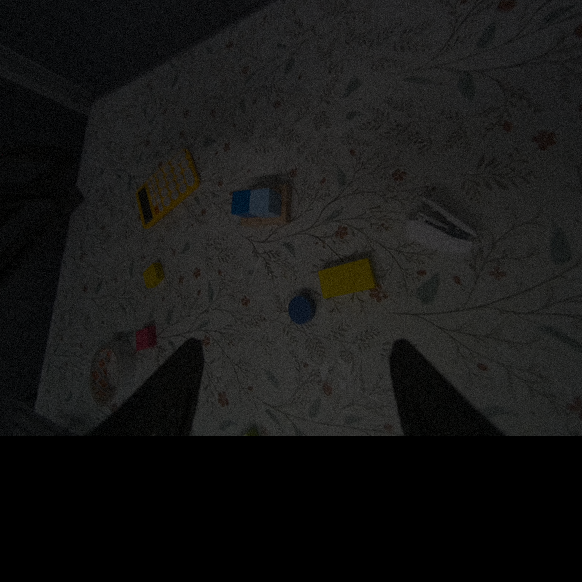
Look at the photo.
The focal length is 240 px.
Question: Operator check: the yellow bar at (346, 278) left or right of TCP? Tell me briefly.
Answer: My answer: right.

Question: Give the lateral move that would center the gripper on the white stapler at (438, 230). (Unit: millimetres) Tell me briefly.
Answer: Roughly 137 mm to the right.

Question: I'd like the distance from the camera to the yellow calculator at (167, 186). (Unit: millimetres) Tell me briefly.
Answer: 444 mm or so.

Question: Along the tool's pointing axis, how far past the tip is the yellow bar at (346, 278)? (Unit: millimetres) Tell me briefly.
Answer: Close to 150 mm.

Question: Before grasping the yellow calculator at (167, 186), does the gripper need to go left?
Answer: yep

